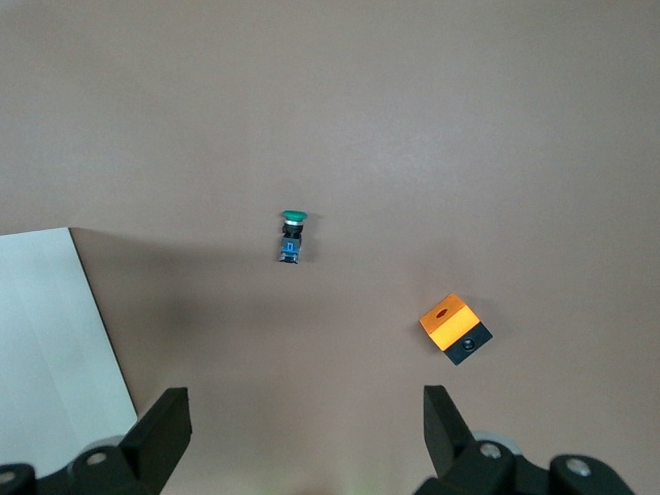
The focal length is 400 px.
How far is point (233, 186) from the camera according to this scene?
2.089 ft

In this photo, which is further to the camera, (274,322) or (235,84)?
(274,322)

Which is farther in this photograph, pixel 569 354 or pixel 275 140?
pixel 569 354

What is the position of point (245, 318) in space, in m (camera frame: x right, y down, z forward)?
(-0.145, 0.116, 0.669)

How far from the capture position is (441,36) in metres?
0.597

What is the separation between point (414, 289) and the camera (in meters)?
0.656

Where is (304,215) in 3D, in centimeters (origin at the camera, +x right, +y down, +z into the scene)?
(-4.4, -5.3, 62.6)

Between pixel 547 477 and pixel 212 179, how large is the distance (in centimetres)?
61.3

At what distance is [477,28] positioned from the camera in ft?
1.949

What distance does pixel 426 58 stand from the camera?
0.602 meters

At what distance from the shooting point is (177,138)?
62.7cm

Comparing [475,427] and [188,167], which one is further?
[475,427]

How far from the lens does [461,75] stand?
60.5 centimetres

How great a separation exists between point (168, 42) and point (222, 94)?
0.364 feet

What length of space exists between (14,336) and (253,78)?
1.566 feet

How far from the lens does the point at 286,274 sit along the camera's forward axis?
25.85 inches

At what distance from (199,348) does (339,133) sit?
0.426 metres
